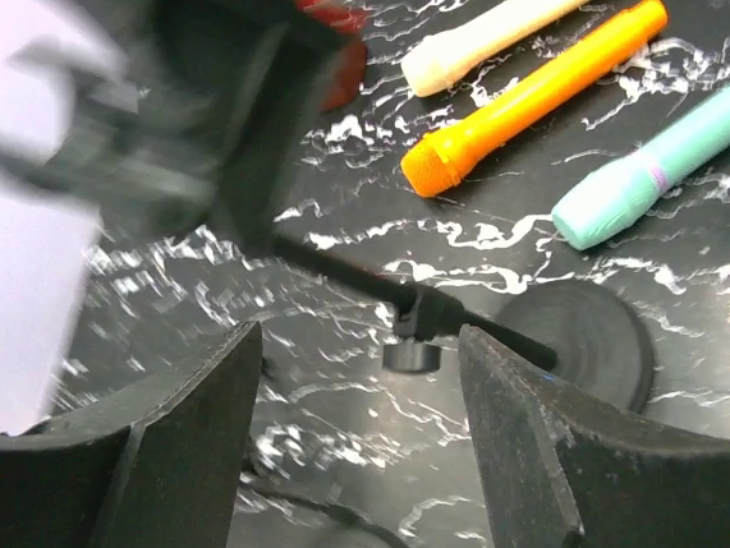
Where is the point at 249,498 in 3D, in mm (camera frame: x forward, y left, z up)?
(420, 97, -190)

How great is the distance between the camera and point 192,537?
0.307 ft

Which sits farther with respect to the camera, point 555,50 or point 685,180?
point 555,50

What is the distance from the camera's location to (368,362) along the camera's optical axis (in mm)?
415

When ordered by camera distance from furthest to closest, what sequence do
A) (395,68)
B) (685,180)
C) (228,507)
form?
(395,68) → (685,180) → (228,507)

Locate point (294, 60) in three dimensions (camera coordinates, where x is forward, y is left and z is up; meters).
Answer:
(0.171, 0.024, 0.073)

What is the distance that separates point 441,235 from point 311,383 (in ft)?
0.56

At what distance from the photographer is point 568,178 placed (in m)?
0.40

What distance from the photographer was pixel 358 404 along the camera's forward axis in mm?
406

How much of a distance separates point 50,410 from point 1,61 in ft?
1.32

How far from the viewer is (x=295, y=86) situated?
17.6 cm

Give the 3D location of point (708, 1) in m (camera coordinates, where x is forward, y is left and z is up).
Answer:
(0.394, -0.274, 0.217)

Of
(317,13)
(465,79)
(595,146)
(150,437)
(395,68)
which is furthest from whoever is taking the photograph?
(395,68)

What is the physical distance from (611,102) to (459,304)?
0.27 meters

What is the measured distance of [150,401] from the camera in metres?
0.09

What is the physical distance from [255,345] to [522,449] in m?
0.08

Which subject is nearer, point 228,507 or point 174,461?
point 174,461

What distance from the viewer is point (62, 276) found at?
60.4cm

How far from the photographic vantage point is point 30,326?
566 millimetres

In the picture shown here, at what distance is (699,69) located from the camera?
378 millimetres

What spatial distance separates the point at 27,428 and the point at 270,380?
1.049 ft

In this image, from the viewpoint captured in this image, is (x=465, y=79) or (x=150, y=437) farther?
(x=465, y=79)

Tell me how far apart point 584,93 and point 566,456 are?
0.41 m
